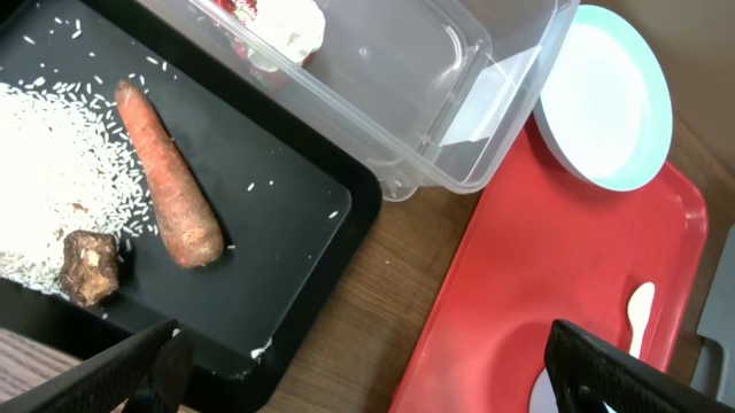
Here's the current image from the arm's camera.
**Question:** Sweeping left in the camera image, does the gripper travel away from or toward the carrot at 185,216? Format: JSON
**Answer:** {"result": "toward"}

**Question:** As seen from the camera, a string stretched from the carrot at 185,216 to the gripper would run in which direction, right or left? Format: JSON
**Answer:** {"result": "right"}

